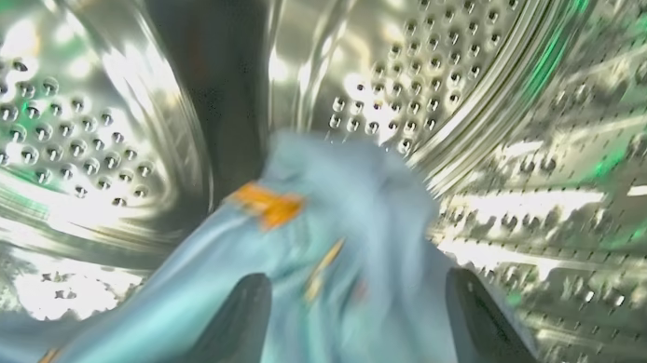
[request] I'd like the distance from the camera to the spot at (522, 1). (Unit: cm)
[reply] I'd say 30.2 cm.
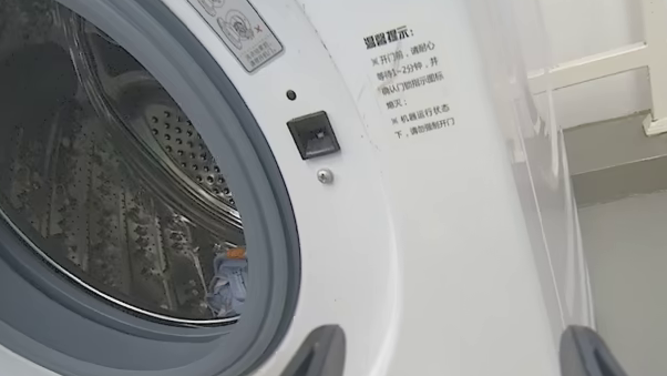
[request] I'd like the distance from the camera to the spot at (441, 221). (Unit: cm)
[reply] I'd say 26.2 cm.
